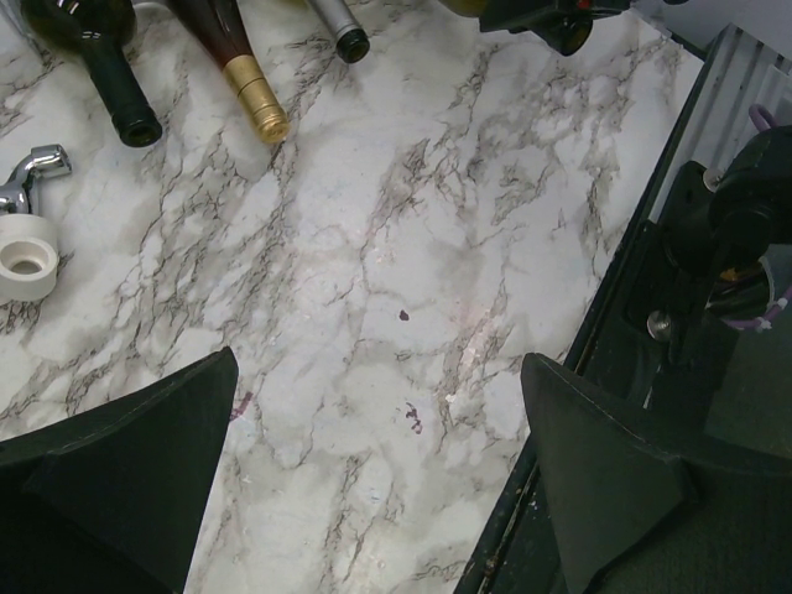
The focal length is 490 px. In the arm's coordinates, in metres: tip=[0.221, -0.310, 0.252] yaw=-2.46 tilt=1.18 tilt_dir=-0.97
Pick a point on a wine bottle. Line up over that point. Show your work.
Wine bottle: at (353, 36)
Where the gripper would land: (330, 418)
Offset right in the picture ≈ 0.000 m
Offset up in the picture ≈ 0.300 m
Picture right, in the arm's axes = (cos(yaw), sin(yaw)) = (cos(-2.46), sin(-2.46)) = (-0.777, -0.630)
Picture up, in the arm's axes = (-sin(yaw), cos(yaw)) = (0.630, -0.777)
Move = offset right × picture right + offset up × picture up = 0.000 × (-0.777, -0.630) + 0.300 × (0.630, -0.777) = (0.189, -0.233) m
Goal = tip + move = (0.221, -0.310) + (0.189, -0.233) = (0.410, -0.543) m
Distance to move = √(0.189² + (-0.233)²) = 0.300 m
Lined up before the move (within 0.02 m)? 0.300 ≥ 0.02, so no
